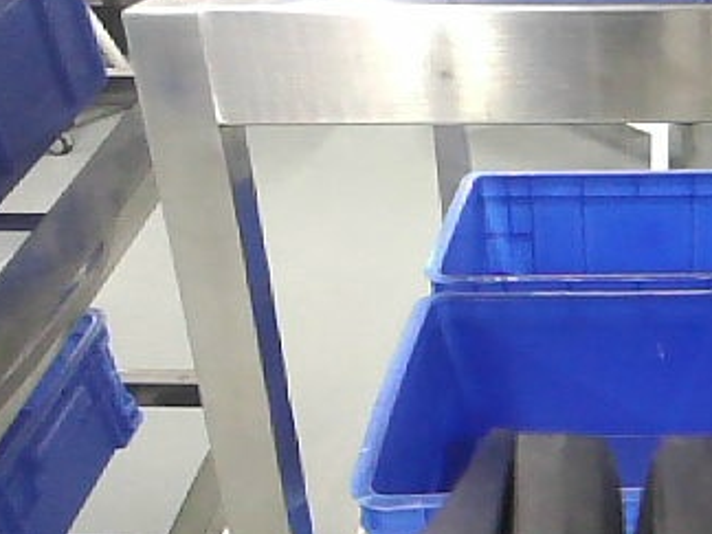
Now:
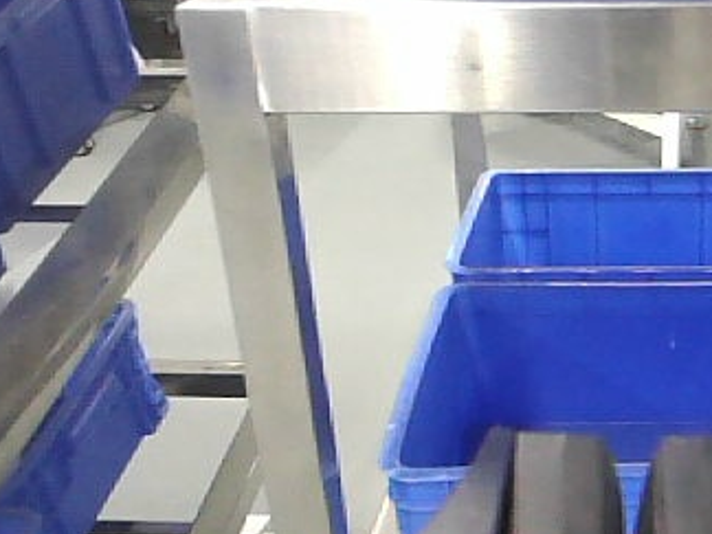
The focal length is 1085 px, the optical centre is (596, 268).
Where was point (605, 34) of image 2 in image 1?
[587, 39]
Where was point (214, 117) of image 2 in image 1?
[164, 129]
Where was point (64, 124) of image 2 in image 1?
[28, 127]
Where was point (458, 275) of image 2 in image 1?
[438, 285]
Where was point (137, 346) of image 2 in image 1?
[107, 356]
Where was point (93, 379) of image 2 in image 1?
[60, 391]
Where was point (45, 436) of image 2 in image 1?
[9, 453]
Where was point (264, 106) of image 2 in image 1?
[219, 117]
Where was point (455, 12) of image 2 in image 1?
[426, 15]
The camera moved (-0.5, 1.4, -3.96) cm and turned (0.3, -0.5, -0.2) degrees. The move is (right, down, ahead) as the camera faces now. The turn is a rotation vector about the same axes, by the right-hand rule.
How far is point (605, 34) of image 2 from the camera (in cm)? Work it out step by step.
Match in image 1: (587, 39)
Lens distortion: small
With the camera's turn undone = (587, 39) rotated by (-0.3, 0.5, 0.2) degrees = (597, 45)
Disparity in y = 45 - 34 = 11 px
Pixels from centre = 45 - 268 = -223 px
Depth = (focal length * move down - pixels from centre * move ahead) / disparity = (1085 * 1.4 - (-223) * (-3.96)) / 11 = (1519 - 883.08) / 11 = 635.92 / 11 = 57.8 cm
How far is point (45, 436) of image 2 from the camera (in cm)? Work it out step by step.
Match in image 1: (9, 453)
Lens distortion: small
With the camera's turn undone = (9, 453) rotated by (-0.3, 0.5, 0.2) degrees = (20, 456)
Disparity in x = 20 - 45 = -25 px
Pixels from centre = 20 - 596 = -576 px
Depth = (focal length * move right - pixels from centre * move ahead) / disparity = (1085 * (-0.5) - (-576) * (-3.96)) / (-25) = (-542.5 - 2280.96) / (-25) = -2823.46 / (-25) = 112.9 cm
